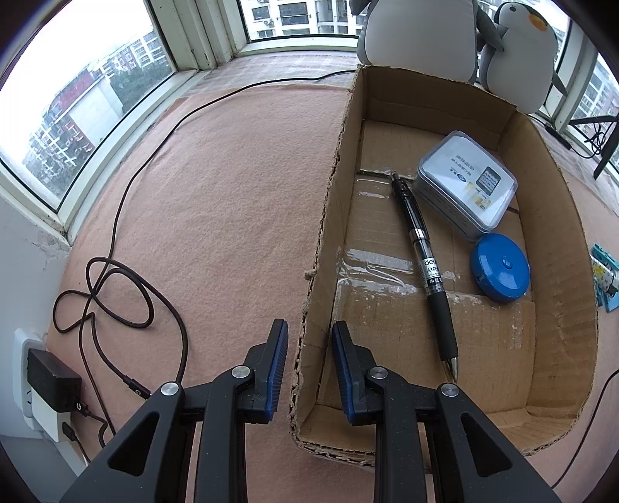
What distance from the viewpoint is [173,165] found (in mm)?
213

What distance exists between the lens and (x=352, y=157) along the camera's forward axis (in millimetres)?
154

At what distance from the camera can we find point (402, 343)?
0.13m

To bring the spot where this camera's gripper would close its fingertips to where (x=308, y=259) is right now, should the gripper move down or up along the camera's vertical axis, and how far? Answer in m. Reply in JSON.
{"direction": "up", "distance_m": 0.038}

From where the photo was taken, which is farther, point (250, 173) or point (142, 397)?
point (250, 173)

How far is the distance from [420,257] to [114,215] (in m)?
0.30

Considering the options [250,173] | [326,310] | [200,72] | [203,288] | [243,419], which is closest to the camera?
[243,419]

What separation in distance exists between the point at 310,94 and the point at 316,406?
1.010ft

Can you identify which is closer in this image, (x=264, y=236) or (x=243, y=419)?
(x=243, y=419)

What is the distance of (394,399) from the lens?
6.4cm

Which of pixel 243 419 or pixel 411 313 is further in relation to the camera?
pixel 411 313

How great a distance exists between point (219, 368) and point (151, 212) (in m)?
0.16

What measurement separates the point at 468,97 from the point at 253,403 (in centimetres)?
27.1

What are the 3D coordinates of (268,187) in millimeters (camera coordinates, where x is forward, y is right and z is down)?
(184, -35, -61)

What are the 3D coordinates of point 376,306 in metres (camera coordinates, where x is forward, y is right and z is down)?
(0.137, 0.039, 0.025)

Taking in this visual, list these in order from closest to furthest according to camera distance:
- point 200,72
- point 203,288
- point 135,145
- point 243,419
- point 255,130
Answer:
1. point 243,419
2. point 203,288
3. point 255,130
4. point 135,145
5. point 200,72

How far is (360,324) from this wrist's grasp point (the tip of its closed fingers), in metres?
0.03

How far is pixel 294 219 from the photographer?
0.17 metres

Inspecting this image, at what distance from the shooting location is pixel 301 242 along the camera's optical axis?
16.3cm

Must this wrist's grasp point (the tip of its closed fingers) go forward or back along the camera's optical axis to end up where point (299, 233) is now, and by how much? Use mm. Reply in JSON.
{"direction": "forward", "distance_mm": 35}

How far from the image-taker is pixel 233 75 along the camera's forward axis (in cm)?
30.3

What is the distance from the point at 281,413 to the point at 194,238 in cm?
14.3

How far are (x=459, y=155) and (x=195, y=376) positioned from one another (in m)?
0.25

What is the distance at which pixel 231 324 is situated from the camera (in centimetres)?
14.6

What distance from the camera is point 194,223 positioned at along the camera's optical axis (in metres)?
0.18

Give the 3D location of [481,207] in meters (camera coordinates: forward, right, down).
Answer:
(0.129, 0.115, -0.039)

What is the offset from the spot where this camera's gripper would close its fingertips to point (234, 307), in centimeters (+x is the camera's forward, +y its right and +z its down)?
(1.9, -5.0, -0.6)
